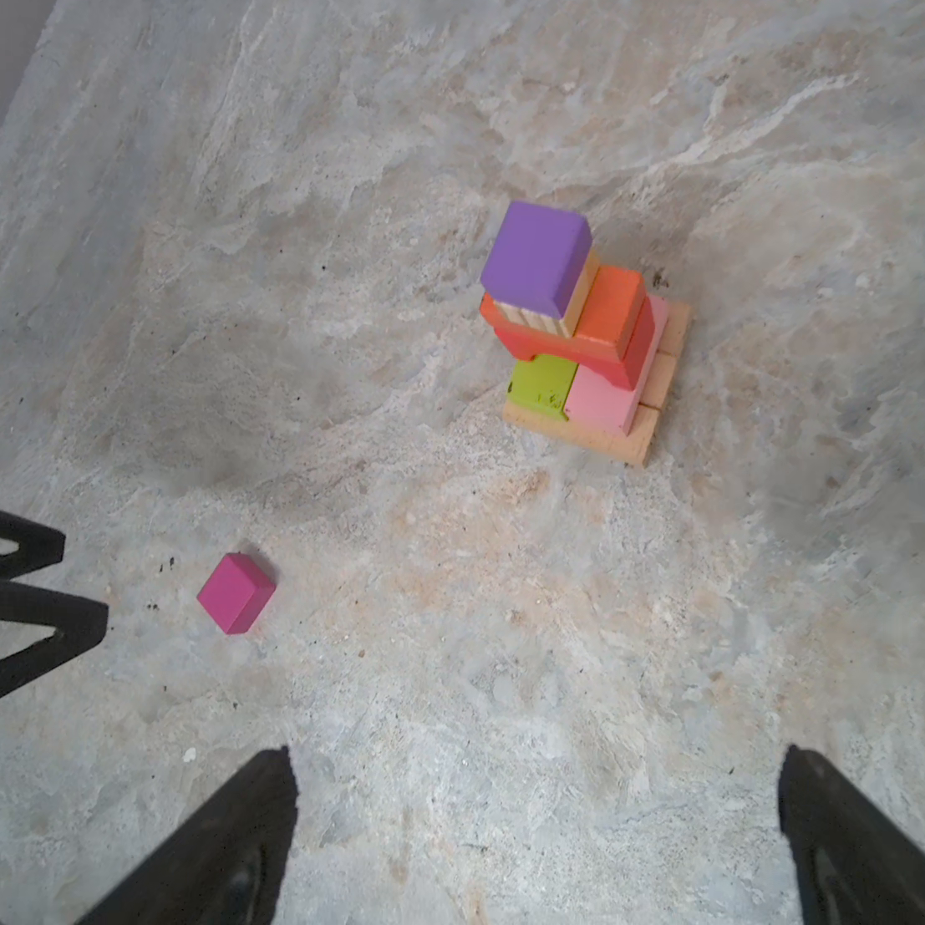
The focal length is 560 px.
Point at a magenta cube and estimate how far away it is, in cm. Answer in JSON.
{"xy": [237, 591], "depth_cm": 30.6}
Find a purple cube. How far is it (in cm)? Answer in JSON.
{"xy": [535, 259], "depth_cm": 19.3}
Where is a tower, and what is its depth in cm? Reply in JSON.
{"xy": [584, 354], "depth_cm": 22.7}
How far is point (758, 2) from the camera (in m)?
0.30
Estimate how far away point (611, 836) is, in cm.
24.4
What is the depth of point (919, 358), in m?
0.25
